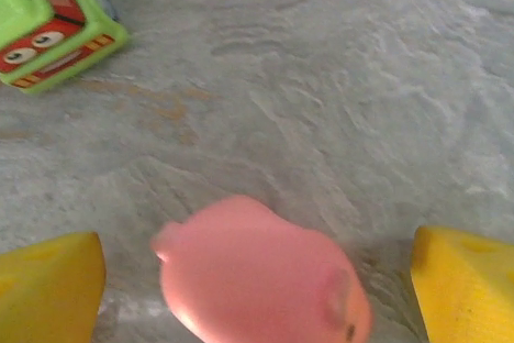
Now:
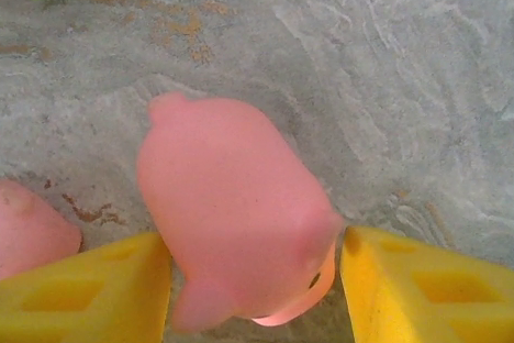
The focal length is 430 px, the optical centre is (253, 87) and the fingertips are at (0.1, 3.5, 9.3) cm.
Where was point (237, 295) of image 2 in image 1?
out of view
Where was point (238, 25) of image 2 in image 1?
[219, 110]
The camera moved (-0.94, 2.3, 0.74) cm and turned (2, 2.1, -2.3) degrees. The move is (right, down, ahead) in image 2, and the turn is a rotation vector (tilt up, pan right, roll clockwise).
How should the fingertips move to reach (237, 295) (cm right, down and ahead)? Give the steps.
Same point in image 1: out of view, so can't triangulate
Depth by eye ≈ 7.7 cm
Right of the camera = (x - centre x) × depth / focal length = (237 - 253) × 7.7 / 430 = -0.3 cm
Down from the camera = (y - centre y) × depth / focal length = (295 - 87) × 7.7 / 430 = 3.7 cm
Offset = (right, down, depth) - fingertips = (-0.3, 3.7, 7.7) - (0.1, 3.5, 9.3) = (-0.4, 0.2, -1.6) cm
Between the fingers? yes
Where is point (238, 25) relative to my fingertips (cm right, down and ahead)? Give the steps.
Same point in image 1: (219, 110)
Lens distortion: small
Corrected for the turn = (219, 110) rotated by (-2, -2.1, 2.3) degrees = (202, 123)
Disparity in y = 123 - 25 = 98 px
Pixels from centre = 123 - 87 = 36 px
Depth = (focal length × move down - pixels from centre × move ahead) / disparity = (430 × 2.3 - 36 × 0.74) / 98 = (989 - 26.64) / 98 = 962.36 / 98 = 9.8 cm
Right of the camera = (x - centre x) × depth / focal length = (238 - 253) × 9.8 / 430 = -0.3 cm
Down from the camera = (y - centre y) × depth / focal length = (25 - 87) × 9.8 / 430 = -1.4 cm
Offset = (right, down, depth) - fingertips = (-0.3, -1.4, 9.8) - (0.1, 3.5, 9.3) = (-0.4, -4.9, 0.5) cm
Between the fingers? no
